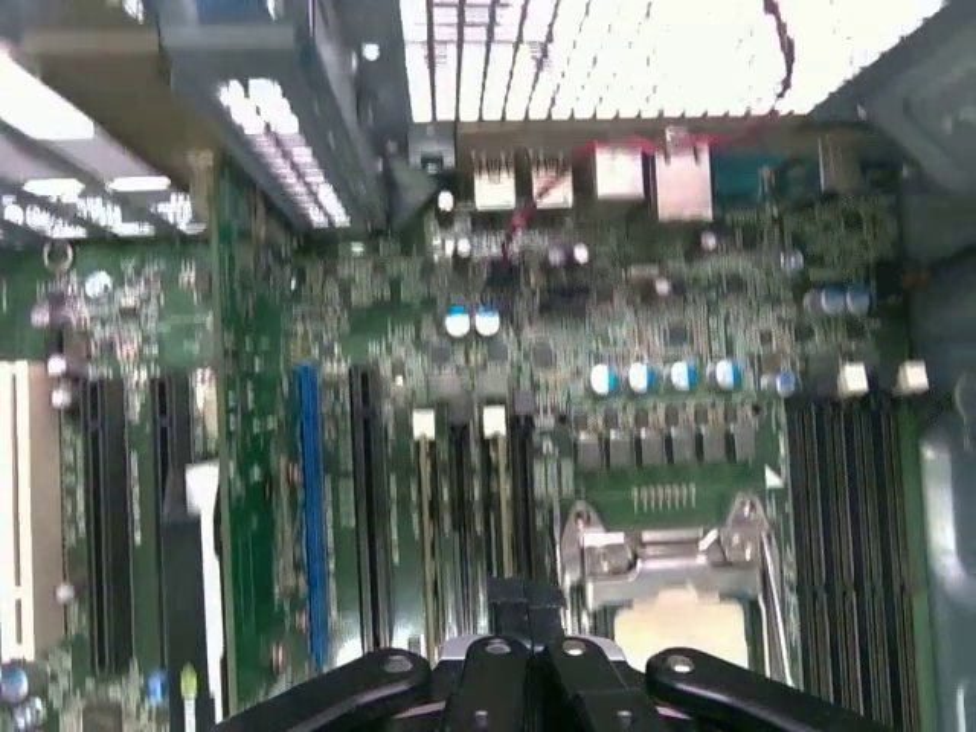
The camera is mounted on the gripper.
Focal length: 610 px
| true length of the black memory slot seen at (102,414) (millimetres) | 88 |
